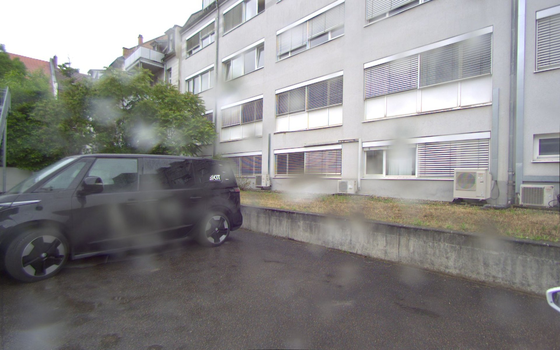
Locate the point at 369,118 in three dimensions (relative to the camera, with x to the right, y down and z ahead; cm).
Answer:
(345, -221, 1134)

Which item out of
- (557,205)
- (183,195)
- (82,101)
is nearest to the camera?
(183,195)

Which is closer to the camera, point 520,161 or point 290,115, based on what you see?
point 520,161

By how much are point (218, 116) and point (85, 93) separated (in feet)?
24.0

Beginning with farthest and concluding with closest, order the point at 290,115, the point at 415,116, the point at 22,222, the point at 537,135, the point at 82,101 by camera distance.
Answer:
1. the point at 82,101
2. the point at 290,115
3. the point at 415,116
4. the point at 537,135
5. the point at 22,222

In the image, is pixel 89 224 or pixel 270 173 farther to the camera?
pixel 270 173

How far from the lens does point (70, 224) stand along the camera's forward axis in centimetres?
447

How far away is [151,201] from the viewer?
5.28m

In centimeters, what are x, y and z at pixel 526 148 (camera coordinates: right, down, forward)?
(682, -76, 804)

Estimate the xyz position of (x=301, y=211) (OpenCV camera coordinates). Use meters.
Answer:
(0.45, 0.76, 6.58)

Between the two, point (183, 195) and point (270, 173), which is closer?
point (183, 195)

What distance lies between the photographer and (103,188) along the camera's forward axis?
15.8 feet

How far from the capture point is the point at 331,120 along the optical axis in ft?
42.1

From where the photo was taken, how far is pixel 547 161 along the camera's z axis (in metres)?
7.68

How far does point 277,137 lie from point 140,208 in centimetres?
1051

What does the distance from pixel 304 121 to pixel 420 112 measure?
5.46m

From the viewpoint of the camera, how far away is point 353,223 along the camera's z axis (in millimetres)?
5652

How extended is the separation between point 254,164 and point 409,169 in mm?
8880

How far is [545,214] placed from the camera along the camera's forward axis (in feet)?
20.1

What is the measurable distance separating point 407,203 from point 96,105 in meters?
15.4

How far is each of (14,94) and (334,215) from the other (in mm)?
20277

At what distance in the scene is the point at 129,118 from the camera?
15.6 meters

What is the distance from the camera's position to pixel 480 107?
8.79 metres
